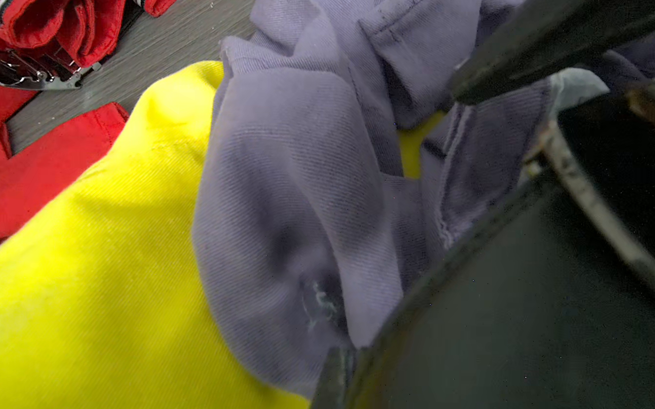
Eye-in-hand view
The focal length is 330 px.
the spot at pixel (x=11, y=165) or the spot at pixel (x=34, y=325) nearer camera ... The spot at pixel (x=34, y=325)
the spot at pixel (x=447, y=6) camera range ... 0.189 metres
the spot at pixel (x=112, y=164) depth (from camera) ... 0.161 metres
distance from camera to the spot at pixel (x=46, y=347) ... 0.116 metres
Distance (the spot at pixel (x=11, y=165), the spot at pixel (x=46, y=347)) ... 0.241 metres
